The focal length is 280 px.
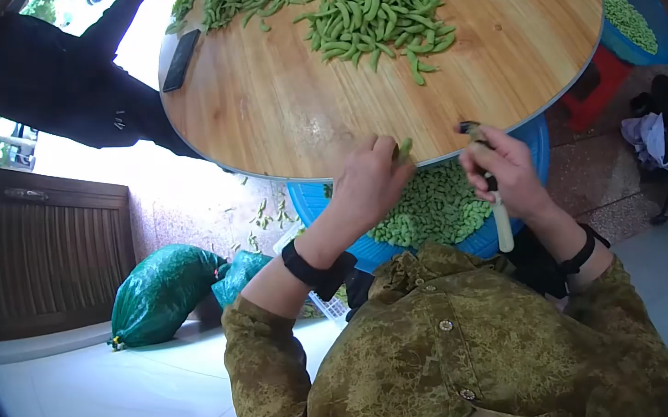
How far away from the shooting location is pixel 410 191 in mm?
498

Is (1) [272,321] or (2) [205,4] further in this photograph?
(2) [205,4]

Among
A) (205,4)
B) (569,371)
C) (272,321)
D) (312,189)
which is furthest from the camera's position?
(205,4)

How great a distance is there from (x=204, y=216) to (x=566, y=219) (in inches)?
64.88

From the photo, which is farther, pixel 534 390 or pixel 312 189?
pixel 312 189

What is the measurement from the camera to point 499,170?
252 millimetres

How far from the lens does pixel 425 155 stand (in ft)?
1.161

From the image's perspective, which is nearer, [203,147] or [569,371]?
[569,371]

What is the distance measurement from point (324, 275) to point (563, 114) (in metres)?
1.240

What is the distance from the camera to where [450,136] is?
1.112 feet

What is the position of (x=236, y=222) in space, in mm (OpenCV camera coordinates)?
(-519, 76, 1423)

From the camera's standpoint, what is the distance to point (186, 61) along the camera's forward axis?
53.2 cm

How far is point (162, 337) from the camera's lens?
0.987 metres

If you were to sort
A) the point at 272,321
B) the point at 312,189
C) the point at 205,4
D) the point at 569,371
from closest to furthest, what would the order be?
1. the point at 569,371
2. the point at 272,321
3. the point at 312,189
4. the point at 205,4

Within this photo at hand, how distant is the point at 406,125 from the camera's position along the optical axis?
36.3 centimetres

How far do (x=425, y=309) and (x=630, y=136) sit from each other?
1.251m

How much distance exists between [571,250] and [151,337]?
1423mm

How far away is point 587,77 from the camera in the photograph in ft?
1.784

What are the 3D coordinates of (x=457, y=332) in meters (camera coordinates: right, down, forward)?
(0.105, 0.112, 0.213)

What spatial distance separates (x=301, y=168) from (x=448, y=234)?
260 mm

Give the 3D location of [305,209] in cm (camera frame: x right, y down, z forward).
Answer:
(-4.6, 0.2, 44.9)

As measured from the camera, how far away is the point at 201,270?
134.5cm

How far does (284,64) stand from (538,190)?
0.431 meters
